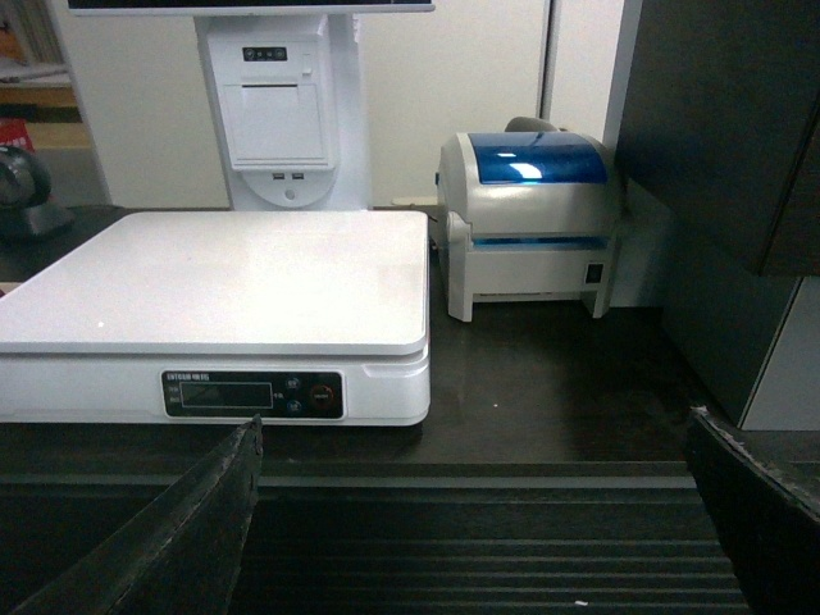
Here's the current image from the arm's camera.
left or right to line up w/ the scale near (x=197, y=352)?
=> left
Ignoring left-right and up-down, how far ahead of the fingers along the approach axis is the scale near (x=197, y=352)? Use inches. Number only.
=> 8.8
